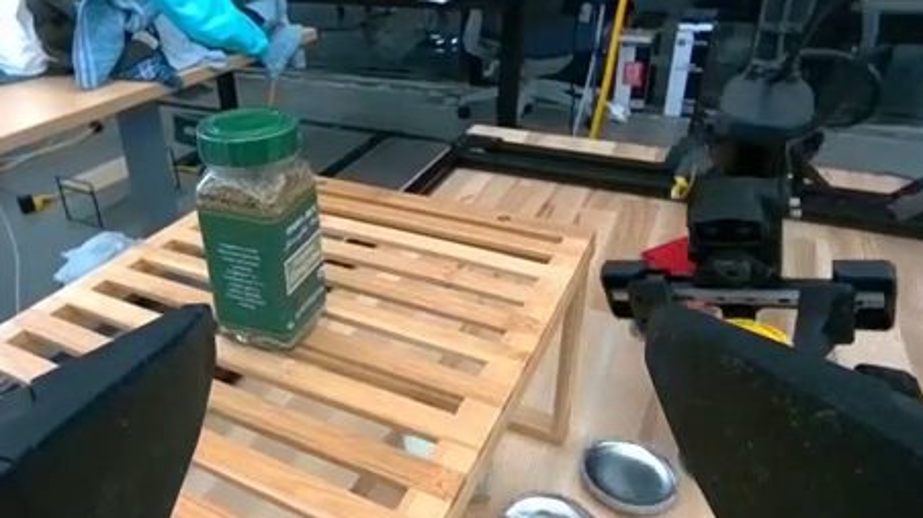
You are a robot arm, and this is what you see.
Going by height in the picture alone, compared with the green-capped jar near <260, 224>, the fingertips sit lower.
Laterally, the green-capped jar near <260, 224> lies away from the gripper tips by 5.6 cm left.
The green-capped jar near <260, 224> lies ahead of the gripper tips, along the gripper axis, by 17.2 cm.
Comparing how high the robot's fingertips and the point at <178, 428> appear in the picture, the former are higher.
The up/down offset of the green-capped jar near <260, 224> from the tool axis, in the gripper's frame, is 4.2 cm down.
